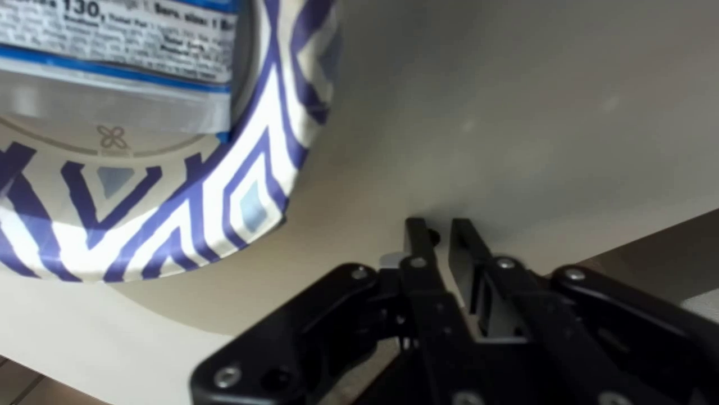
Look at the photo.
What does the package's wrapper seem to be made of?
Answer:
The wrapper seems to be made of thin plastic.
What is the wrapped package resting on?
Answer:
A patterned plate
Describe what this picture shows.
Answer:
A black gripper is over a pale surface, near a patterned plate holding a package with a nutrition label.
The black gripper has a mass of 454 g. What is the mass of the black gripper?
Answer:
The black gripper has a mass of 454 g.
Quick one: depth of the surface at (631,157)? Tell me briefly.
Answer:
Maybe 0.158 meters.
